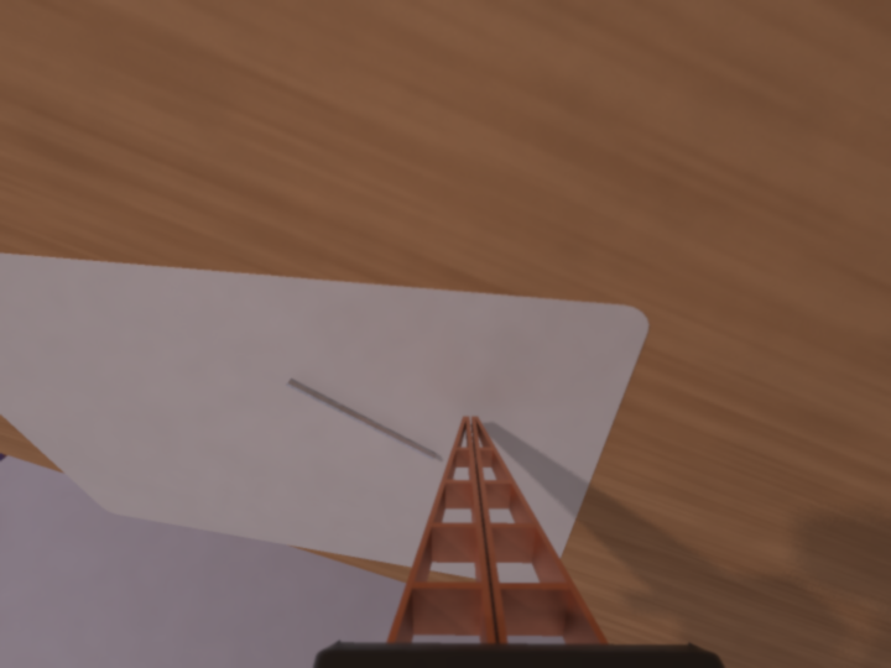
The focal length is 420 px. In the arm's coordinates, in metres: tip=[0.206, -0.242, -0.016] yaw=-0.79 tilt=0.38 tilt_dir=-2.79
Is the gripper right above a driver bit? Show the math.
Driver bit: pixel (360, 418)
Going straight down, the gripper lands at: (472, 408)
Gap right in the image ≈ -0.047 m
Gap up in the image ≈ -0.014 m
Image right, in the arm's axes = (cos(yaw), sin(yaw)) = (cos(-0.79), sin(-0.79)) = (0.704, -0.710)
Image up, in the arm's axes = (-sin(yaw), cos(yaw)) = (0.710, 0.704)
Move = gap right × image right + gap up × image up = -0.047 × (0.704, -0.710) + (-0.014) × (0.710, 0.704) = (-0.043, 0.024) m
New position = tip + move = (0.206, -0.242) + (-0.043, 0.024) = (0.163, -0.218) m
Distance to move = √((-0.043)² + 0.024²) = 0.049 m
Lined up (within 0.02 m)? 0.049 ≥ 0.02, so no
